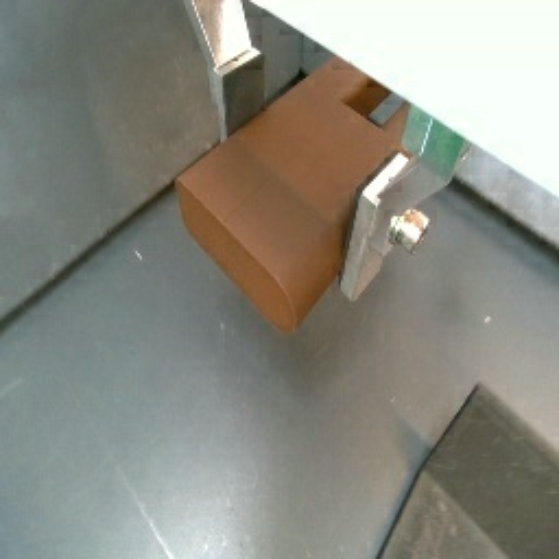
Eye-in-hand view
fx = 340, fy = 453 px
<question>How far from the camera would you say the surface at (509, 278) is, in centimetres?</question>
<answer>Its depth is about 22 cm.</answer>
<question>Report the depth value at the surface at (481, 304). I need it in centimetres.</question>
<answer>Its depth is about 21 cm.</answer>
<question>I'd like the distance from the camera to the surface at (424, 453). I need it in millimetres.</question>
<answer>Its depth is about 174 mm.</answer>
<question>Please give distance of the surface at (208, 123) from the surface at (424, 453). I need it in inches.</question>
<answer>Just about 9 in.</answer>
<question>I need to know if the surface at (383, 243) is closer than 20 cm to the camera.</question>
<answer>Yep</answer>
